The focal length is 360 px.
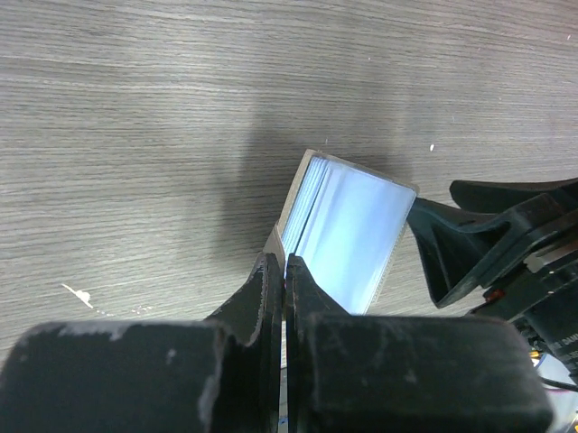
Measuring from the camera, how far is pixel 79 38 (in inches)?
6.78

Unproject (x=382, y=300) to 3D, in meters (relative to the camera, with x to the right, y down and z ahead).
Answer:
(0.087, 0.077, 0.332)

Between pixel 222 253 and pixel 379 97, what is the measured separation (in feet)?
0.52

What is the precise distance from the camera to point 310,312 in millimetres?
85

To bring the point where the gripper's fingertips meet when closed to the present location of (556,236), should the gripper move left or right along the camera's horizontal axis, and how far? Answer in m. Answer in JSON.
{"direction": "right", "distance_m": 0.113}

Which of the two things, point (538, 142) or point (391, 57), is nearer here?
point (391, 57)

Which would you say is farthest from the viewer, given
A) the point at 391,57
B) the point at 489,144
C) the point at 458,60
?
the point at 489,144

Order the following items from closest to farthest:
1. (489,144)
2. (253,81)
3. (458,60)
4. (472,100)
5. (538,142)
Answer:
(253,81) → (458,60) → (472,100) → (489,144) → (538,142)

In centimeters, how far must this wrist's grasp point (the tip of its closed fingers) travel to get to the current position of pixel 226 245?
10.3

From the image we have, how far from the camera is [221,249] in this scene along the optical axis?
0.798 feet

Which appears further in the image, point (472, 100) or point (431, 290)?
point (472, 100)

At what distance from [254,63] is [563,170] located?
36.8 cm

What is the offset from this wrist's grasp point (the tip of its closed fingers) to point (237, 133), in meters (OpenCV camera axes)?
(-0.030, -0.072, 0.072)

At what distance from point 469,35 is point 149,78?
0.24 metres

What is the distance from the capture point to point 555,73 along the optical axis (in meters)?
0.33

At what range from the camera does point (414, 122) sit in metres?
0.28

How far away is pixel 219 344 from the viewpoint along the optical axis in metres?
0.04

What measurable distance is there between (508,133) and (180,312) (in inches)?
12.83

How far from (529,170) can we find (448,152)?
0.12 meters

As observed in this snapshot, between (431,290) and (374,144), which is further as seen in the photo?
(374,144)

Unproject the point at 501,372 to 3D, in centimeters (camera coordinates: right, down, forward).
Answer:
(1.9, 1.4, 3.1)

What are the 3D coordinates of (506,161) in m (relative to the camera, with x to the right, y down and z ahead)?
(0.208, -0.055, 0.338)

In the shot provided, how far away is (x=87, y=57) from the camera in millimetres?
176

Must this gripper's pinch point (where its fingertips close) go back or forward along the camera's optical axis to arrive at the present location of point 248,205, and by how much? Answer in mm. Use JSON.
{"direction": "forward", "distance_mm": 91}

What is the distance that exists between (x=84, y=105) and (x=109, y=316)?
12.9 centimetres

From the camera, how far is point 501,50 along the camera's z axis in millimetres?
290

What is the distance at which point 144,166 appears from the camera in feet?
0.67
